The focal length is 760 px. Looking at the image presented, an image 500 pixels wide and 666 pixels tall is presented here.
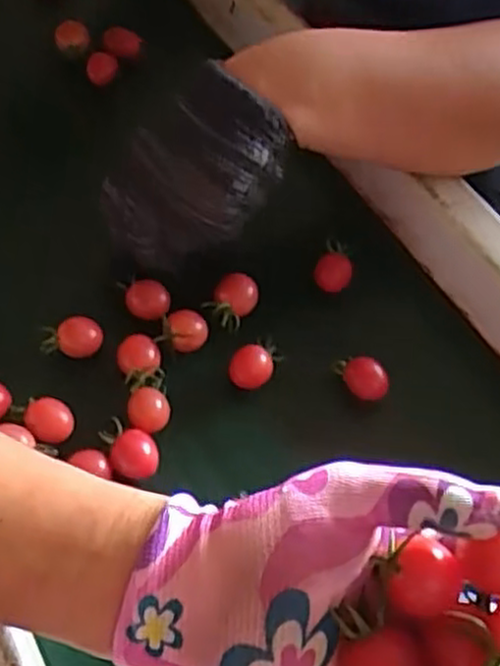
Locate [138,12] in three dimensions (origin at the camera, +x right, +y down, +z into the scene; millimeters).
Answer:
(-110, -317, 734)

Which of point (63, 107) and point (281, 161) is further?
point (63, 107)

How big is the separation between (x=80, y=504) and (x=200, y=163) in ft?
0.69

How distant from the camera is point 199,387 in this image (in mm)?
448

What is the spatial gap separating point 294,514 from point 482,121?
280mm

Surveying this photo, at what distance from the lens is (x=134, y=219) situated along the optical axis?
449 mm

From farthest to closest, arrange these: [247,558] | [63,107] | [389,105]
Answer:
[63,107]
[389,105]
[247,558]

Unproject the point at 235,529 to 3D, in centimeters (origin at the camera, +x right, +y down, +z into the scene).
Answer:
(-0.5, 6.7, 26.3)

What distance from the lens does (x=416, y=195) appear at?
0.47 m

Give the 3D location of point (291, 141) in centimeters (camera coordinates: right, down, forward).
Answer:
(2.4, -10.9, 42.9)

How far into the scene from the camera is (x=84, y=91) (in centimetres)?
56.2

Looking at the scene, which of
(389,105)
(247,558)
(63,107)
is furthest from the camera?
(63,107)

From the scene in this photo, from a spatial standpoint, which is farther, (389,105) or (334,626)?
(389,105)

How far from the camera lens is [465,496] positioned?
249mm

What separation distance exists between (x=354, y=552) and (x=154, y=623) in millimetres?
73

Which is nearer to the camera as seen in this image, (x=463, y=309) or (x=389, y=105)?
(x=389, y=105)

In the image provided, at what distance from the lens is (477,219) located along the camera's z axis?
0.46 metres

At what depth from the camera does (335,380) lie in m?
0.45

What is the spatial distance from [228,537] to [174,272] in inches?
9.43

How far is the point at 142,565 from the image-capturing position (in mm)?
266

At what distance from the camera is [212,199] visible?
422 millimetres

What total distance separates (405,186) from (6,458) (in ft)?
0.97
